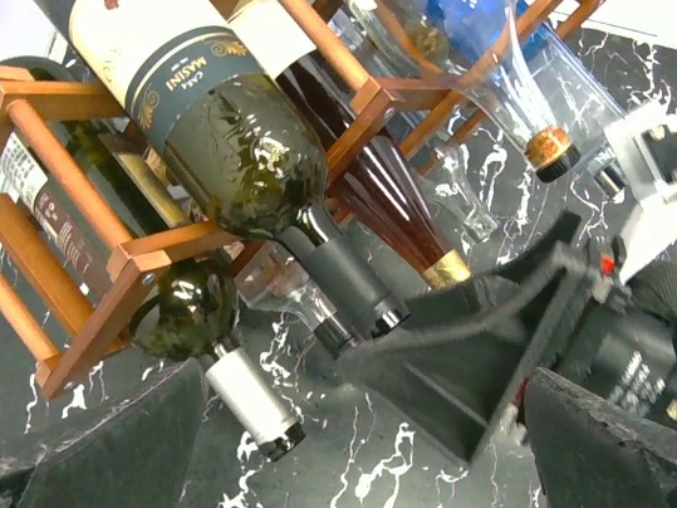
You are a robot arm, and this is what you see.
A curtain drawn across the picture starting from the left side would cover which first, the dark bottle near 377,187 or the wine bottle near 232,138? The wine bottle
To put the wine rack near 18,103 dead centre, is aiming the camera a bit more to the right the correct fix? No
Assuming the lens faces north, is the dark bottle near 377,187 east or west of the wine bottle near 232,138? East
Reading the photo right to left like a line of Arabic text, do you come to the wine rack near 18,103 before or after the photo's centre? After
